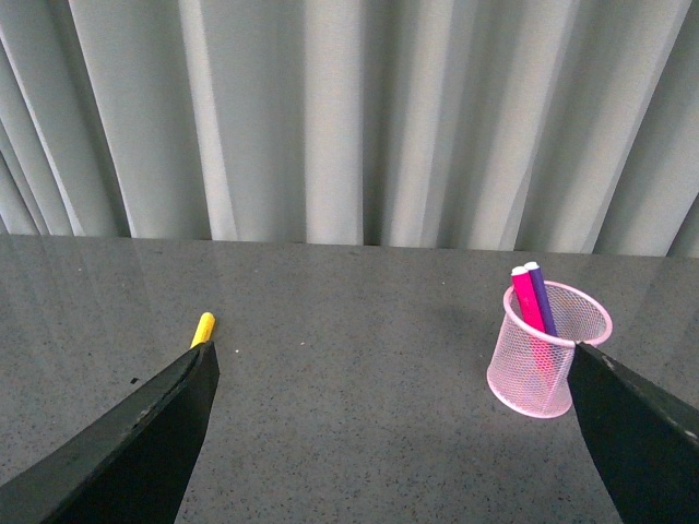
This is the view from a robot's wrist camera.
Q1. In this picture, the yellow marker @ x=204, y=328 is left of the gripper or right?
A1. Left, judging by the image.

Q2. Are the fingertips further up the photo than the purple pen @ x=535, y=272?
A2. No.

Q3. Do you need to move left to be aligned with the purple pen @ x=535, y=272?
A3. No

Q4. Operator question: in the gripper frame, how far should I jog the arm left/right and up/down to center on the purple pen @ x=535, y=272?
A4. The gripper should go 16 cm right and 13 cm down.

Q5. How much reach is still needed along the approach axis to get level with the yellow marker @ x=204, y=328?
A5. Approx. 30 cm.

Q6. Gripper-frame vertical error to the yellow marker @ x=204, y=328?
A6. Shift 22 cm down.

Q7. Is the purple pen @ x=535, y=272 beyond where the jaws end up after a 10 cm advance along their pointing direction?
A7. Yes

